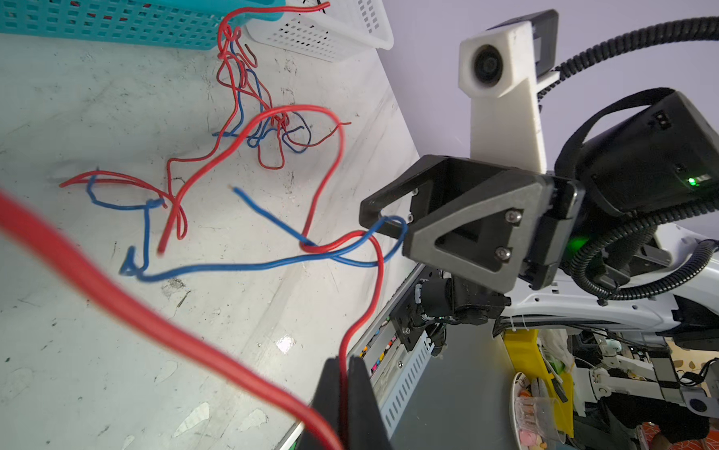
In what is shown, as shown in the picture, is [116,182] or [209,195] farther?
[209,195]

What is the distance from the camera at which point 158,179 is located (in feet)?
0.817

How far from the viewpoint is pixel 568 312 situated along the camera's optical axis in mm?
397

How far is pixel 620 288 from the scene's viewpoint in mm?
245

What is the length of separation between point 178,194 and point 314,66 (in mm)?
322

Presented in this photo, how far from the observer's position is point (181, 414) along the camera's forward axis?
0.223 m

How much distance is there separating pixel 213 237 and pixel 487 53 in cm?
27.4

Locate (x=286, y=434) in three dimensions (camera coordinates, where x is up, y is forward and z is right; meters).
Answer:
(-0.209, 0.290, -0.078)

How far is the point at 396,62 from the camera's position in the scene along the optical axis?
0.700 meters

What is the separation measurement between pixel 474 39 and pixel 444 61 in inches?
22.33

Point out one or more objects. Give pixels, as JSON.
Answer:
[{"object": "red cable", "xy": [381, 266]}]

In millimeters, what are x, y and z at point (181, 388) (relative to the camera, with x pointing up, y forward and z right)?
(-130, 227, -153)

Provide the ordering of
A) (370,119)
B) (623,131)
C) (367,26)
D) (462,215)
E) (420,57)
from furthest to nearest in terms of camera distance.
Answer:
(420,57) > (370,119) > (367,26) > (623,131) > (462,215)

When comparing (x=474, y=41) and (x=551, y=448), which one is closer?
(x=474, y=41)

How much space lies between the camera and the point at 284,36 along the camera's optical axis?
369 millimetres

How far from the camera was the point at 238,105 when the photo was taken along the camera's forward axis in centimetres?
33.0

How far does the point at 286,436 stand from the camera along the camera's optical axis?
11.36 inches

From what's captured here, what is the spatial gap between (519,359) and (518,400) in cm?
10.1
